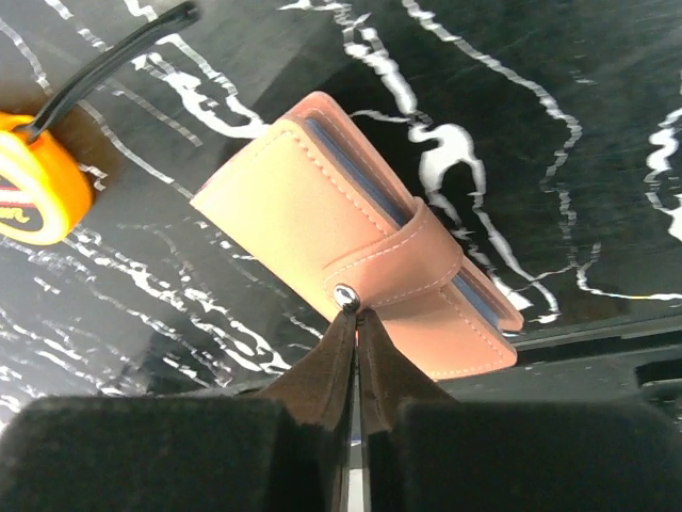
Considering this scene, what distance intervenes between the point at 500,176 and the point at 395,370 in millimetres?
81

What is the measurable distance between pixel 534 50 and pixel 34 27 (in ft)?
0.49

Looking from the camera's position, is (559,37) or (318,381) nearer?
(318,381)

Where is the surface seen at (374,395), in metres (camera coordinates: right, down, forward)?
(0.006, 0.024, 0.081)

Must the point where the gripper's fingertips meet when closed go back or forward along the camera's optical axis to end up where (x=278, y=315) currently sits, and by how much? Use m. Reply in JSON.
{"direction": "forward", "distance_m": 0.095}

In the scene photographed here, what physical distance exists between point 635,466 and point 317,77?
12.8 cm

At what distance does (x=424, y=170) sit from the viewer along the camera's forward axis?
0.15m

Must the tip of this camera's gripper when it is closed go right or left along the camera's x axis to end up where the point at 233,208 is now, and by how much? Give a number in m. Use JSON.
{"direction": "left", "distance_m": 0.039}

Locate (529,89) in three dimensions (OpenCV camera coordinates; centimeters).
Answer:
(5.0, -4.5, 12.1)

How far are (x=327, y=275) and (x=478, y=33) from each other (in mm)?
83

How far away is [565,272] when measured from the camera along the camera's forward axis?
0.17 meters

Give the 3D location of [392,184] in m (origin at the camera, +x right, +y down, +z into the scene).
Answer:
(0.015, -0.021, 0.134)

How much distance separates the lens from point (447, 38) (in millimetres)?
117

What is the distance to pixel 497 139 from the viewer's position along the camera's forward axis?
135 millimetres

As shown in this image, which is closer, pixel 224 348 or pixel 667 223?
pixel 667 223

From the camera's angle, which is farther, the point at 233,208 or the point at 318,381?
the point at 233,208

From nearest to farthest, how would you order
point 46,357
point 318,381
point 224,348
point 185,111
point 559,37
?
point 318,381 → point 559,37 → point 185,111 → point 224,348 → point 46,357

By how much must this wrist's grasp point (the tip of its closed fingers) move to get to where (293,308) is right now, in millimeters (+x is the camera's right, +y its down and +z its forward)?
(-29, 6, 86)

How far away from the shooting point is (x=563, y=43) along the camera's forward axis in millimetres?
110

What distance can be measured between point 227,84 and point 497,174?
0.09 m

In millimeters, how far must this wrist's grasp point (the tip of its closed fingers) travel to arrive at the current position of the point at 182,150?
90

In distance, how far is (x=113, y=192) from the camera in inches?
7.93

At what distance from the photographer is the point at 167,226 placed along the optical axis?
211mm

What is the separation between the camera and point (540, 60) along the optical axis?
11.5 cm

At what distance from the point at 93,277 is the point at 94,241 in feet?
0.12

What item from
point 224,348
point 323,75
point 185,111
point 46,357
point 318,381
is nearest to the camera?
point 318,381

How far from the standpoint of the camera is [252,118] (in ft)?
0.50
